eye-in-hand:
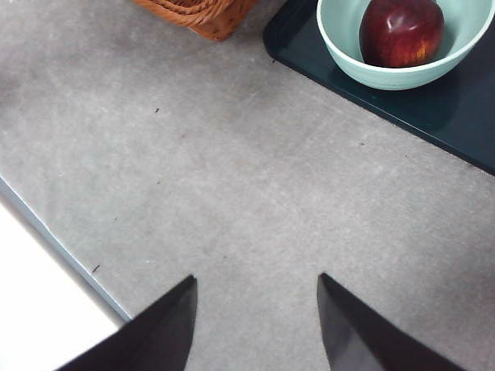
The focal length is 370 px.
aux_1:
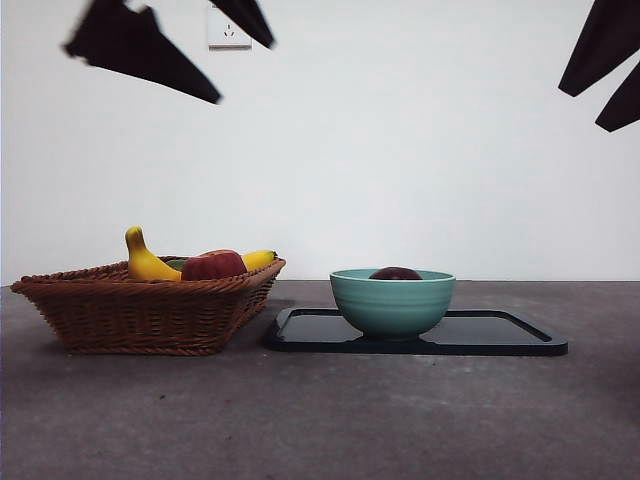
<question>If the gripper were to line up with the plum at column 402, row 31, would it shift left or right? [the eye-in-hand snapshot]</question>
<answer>Right</answer>
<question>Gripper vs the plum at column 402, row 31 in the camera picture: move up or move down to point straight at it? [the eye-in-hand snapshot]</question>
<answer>Up</answer>
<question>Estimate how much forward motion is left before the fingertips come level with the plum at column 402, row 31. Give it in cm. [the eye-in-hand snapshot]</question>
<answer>18.5 centimetres</answer>
